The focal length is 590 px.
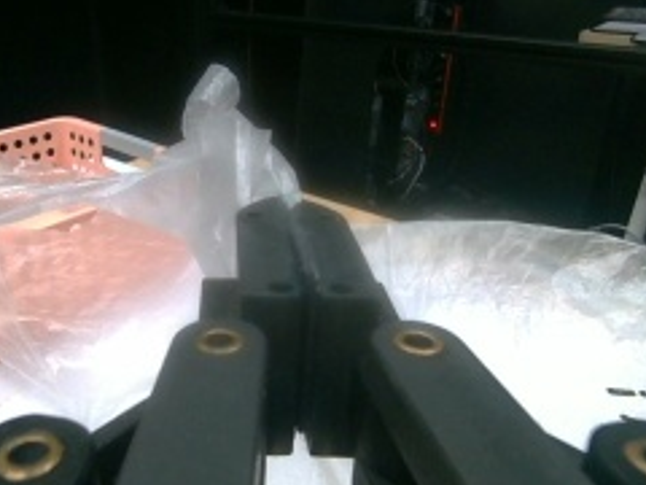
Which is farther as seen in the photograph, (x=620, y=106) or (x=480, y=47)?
(x=620, y=106)

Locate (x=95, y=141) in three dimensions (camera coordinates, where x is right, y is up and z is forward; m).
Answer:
(-0.207, 0.092, 0.507)

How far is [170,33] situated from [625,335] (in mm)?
1390

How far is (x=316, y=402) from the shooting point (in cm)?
8.4

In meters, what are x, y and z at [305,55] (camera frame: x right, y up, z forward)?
(-0.049, 0.486, 1.518)

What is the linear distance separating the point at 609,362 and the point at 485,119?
1.66 meters

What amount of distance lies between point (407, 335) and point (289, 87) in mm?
1539

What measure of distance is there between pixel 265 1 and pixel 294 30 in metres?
0.25

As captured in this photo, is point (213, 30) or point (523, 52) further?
point (213, 30)

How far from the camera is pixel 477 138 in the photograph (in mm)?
1960

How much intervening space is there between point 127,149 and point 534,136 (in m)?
1.55

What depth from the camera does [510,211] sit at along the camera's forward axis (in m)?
1.93

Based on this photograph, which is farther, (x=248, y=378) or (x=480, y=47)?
(x=480, y=47)

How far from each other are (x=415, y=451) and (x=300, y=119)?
1.57 meters

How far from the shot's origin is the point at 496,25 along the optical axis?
6.416 ft

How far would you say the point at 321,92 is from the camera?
162.9cm

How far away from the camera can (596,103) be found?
1638 millimetres

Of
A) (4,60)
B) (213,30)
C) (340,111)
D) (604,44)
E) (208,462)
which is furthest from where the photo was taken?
(340,111)

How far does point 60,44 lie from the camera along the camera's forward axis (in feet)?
4.20

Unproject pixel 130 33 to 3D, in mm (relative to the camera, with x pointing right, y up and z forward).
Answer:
(-506, 550, 1472)

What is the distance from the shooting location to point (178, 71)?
1.52 metres

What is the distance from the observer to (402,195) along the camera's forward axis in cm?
206.7

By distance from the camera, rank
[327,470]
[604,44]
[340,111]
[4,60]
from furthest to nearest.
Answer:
[340,111], [4,60], [604,44], [327,470]
